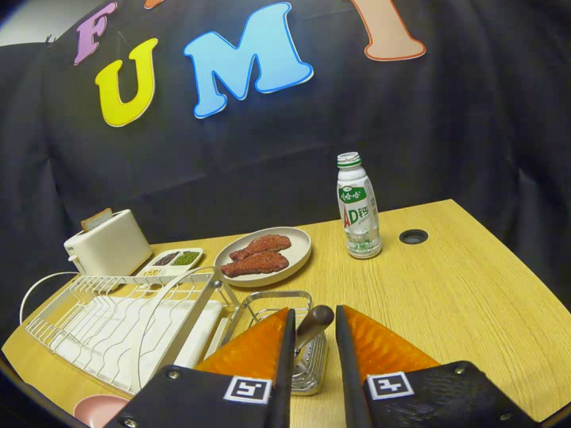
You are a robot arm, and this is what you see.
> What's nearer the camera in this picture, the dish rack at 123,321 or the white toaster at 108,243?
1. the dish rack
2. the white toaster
1
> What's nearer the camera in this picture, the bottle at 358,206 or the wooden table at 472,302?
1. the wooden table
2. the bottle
1
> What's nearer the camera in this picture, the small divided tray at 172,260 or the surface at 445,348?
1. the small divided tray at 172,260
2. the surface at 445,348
2
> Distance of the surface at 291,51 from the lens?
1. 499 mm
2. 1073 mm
1
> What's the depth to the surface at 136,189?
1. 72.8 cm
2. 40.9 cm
1
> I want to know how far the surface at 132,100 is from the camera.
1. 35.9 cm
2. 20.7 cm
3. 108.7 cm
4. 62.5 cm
4
